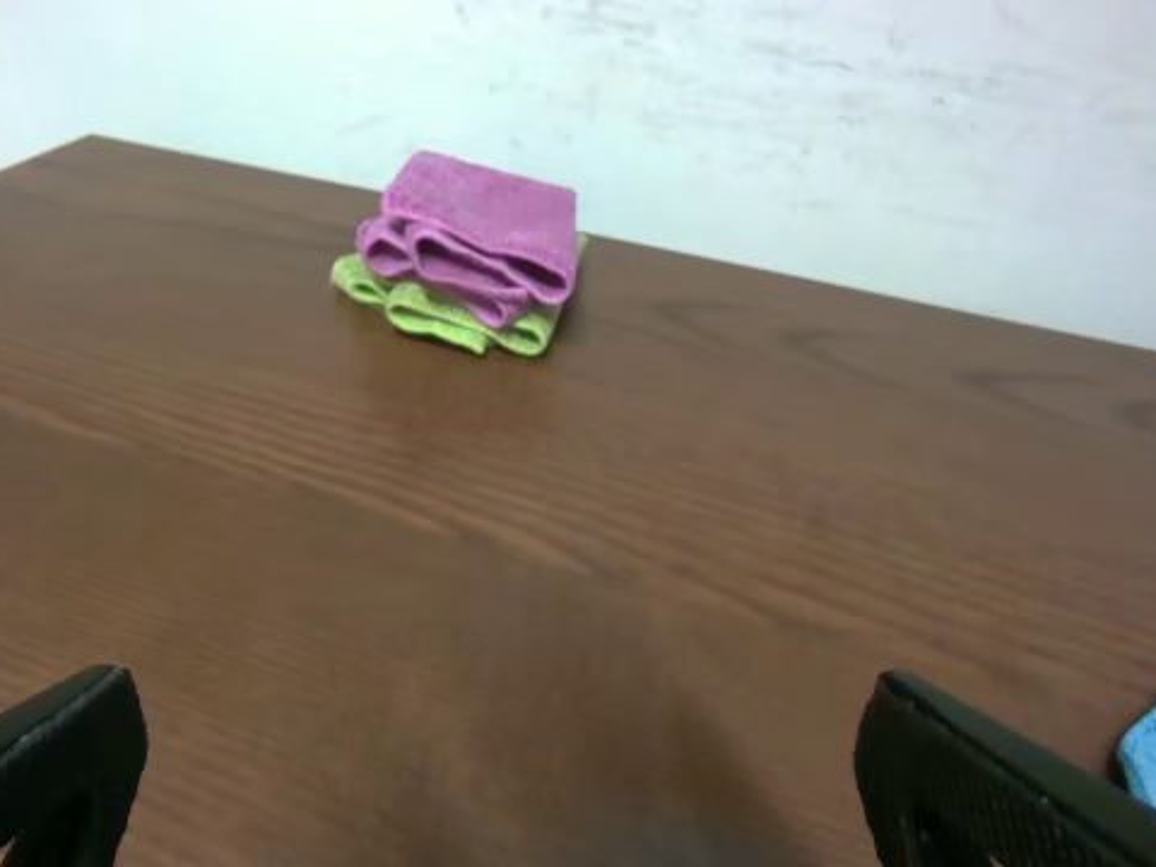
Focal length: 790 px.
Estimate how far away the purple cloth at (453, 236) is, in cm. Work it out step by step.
Actual size ≈ 10.9 cm
Endpoints: (377, 216), (575, 270)
Size in pixels = sqrt((575 - 377)^2 + (270 - 216)^2) = 205 px
Distance = focal length * actual size / size in pixels = 790 * 10.9 / 205 = 42.0 cm
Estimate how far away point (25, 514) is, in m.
0.325
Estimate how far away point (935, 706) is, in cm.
8.2
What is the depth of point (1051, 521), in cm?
38.4
